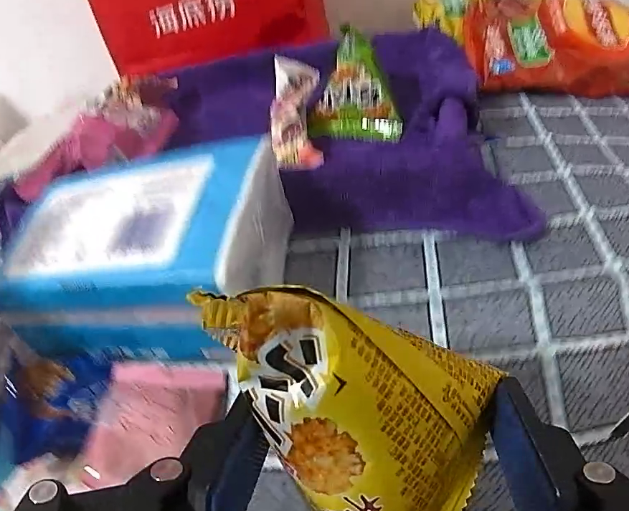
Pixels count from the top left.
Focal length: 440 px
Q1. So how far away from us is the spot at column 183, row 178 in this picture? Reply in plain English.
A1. It's 19.5 cm away.

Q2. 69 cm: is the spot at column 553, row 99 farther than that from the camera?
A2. nope

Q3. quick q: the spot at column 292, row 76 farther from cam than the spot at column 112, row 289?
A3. yep

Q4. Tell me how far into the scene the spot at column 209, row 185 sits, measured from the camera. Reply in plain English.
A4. The spot at column 209, row 185 sits about 18.6 cm away.

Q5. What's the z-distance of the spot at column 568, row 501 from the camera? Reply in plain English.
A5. Close to 5.9 cm.

